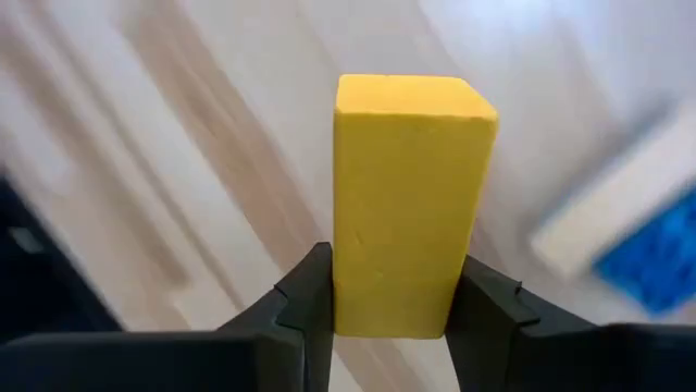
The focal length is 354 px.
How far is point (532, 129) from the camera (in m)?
0.148
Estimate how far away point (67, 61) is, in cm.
20.0
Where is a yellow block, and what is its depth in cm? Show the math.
Pixel: (408, 202)
Endpoints: (334, 205), (475, 208)
Apparent span = sqrt((475 - 334)**2 + (208 - 205)**2) = 141 px
Real span ~ 2.9 cm
Depth = focal length * real span / apparent span = 354 * 2.9 / 141 = 7.3 cm
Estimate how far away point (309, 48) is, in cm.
16.3
